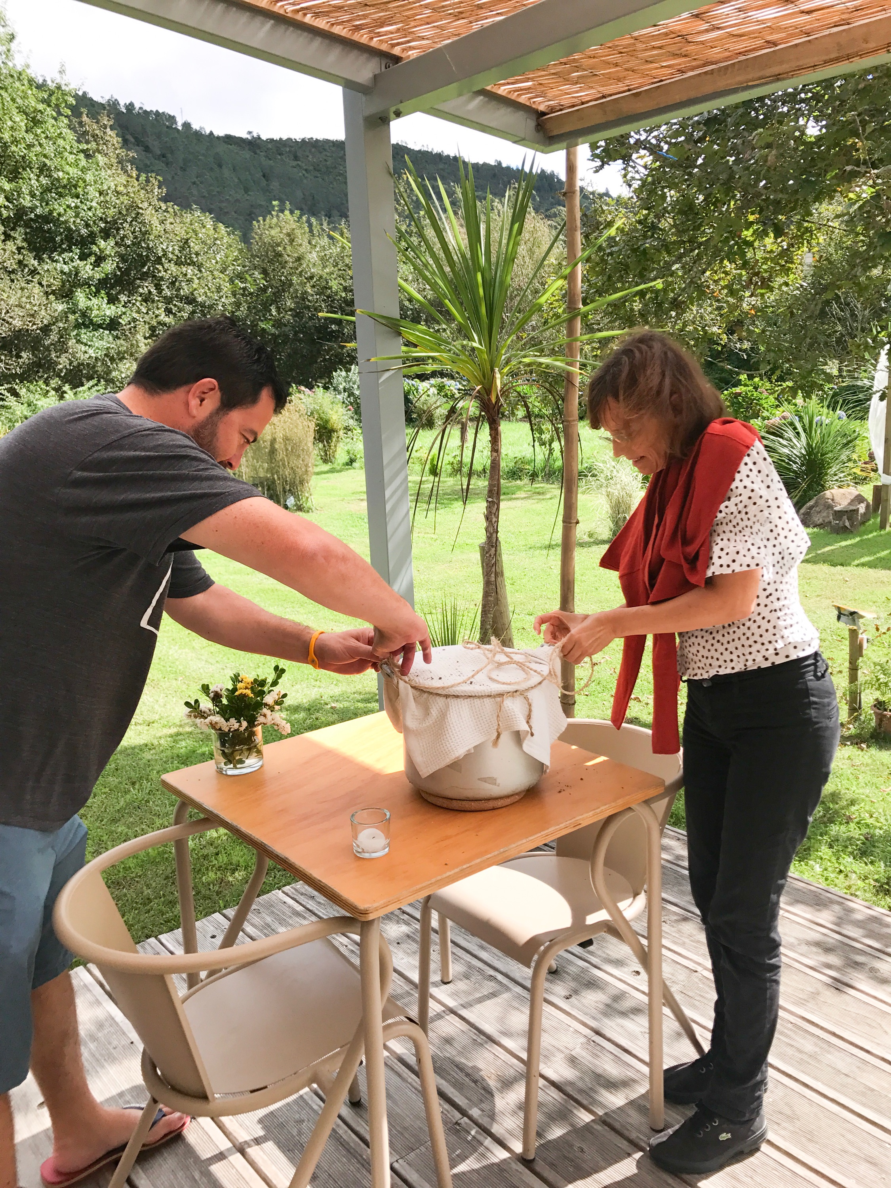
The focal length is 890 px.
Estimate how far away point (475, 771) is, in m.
1.620
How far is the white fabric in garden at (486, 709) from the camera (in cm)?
157.3
